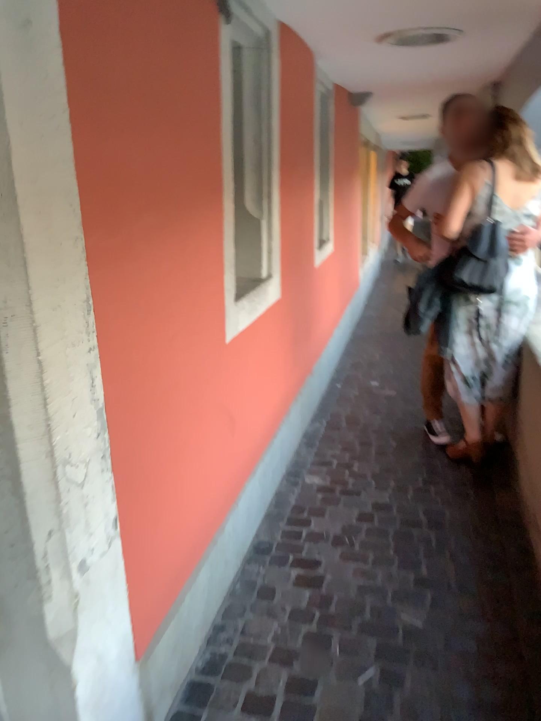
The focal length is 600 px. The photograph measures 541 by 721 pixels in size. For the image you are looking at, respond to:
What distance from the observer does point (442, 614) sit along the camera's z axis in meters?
1.96

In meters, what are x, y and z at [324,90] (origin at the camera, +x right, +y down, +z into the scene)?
(0.36, -1.75, 4.02)

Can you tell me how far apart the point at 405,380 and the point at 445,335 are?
133 cm

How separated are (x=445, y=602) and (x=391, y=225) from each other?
187cm

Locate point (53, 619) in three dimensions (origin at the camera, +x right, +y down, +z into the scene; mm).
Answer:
(-429, 531, 1198)

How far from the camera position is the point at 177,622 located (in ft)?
5.66

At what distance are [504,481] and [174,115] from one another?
2205 mm

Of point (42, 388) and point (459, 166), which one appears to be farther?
point (459, 166)

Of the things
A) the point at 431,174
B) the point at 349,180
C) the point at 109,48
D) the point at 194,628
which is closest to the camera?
the point at 109,48

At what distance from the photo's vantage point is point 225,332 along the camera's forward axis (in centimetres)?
213

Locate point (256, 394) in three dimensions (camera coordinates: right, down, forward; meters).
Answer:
(-0.05, 0.18, 2.56)

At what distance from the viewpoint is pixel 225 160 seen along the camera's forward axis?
2047mm

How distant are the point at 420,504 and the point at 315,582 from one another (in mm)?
724

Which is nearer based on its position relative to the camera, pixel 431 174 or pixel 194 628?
pixel 194 628

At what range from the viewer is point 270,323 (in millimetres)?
2793

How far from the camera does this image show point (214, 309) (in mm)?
1964

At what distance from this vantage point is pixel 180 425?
1697 mm

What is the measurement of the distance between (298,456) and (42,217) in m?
2.29

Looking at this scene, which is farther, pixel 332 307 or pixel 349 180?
pixel 349 180

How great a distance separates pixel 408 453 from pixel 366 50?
214 cm

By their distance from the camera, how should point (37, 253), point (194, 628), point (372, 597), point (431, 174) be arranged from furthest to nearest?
point (431, 174) > point (372, 597) > point (194, 628) > point (37, 253)

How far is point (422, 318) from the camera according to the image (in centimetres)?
281

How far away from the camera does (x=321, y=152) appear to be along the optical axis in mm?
4020
